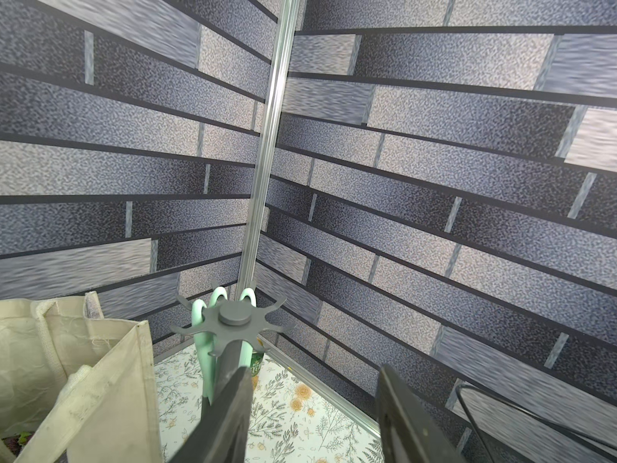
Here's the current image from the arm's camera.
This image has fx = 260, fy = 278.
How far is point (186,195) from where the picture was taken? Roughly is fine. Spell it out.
Six hundred fifteen millimetres
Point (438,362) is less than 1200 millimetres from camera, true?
Yes
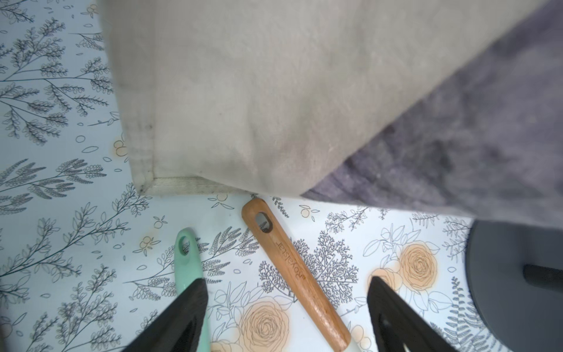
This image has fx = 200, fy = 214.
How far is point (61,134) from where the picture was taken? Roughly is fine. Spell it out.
One hundred fifty-seven millimetres
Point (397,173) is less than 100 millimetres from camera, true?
Yes
